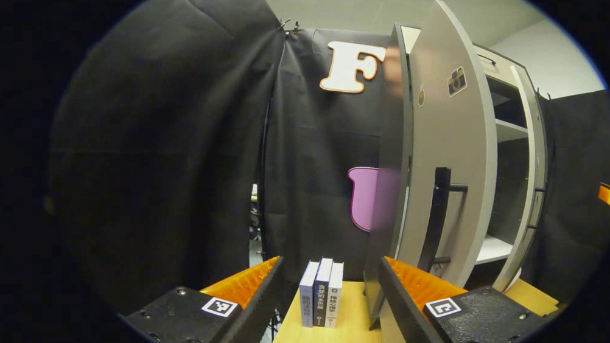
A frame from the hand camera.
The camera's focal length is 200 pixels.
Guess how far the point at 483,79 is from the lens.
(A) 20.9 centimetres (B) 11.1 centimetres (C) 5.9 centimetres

(B)

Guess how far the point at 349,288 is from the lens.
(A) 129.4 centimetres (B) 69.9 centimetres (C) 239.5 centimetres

(B)

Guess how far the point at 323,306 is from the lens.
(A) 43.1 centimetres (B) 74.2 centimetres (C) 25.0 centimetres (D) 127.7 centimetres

(A)

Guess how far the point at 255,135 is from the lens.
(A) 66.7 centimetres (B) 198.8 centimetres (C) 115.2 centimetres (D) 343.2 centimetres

(A)

